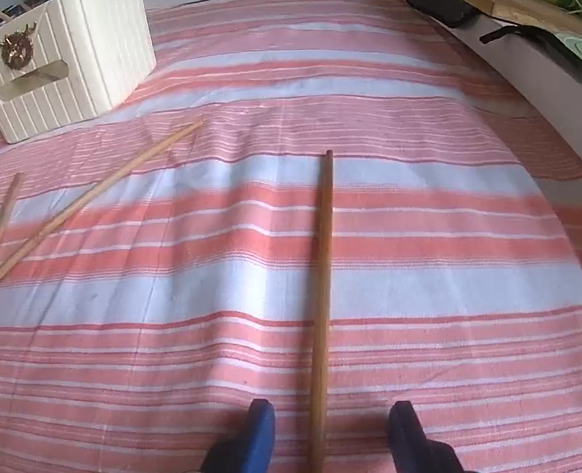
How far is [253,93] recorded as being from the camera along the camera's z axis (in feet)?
0.92

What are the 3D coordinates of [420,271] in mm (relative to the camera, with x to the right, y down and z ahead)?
(56, 14, 155)

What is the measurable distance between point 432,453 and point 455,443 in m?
0.04

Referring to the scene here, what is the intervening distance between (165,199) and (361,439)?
0.516 ft

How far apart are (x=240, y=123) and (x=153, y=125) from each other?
7.0cm

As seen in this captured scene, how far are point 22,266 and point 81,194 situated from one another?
6.1 centimetres

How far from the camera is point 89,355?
0.14 metres

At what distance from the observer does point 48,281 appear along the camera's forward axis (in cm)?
16.9

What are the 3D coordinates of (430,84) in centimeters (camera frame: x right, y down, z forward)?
(11.1, -13.2, 28.3)

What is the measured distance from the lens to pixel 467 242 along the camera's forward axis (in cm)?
16.4

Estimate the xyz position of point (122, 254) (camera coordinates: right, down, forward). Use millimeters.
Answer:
(-85, 6, 176)

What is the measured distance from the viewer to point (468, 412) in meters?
0.11

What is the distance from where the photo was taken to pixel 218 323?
0.466ft

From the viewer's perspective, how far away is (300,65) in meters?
0.32

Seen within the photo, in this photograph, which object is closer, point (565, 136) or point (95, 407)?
point (95, 407)

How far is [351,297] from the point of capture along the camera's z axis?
14.8 centimetres

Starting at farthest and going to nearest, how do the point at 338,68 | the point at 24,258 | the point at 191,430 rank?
the point at 338,68
the point at 24,258
the point at 191,430

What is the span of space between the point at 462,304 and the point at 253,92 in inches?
8.81

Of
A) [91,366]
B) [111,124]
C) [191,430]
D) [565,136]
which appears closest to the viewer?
[191,430]

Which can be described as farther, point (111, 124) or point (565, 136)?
point (111, 124)

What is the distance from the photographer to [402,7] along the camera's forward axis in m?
0.51

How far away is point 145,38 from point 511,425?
423mm

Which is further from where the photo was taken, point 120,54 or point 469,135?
point 120,54
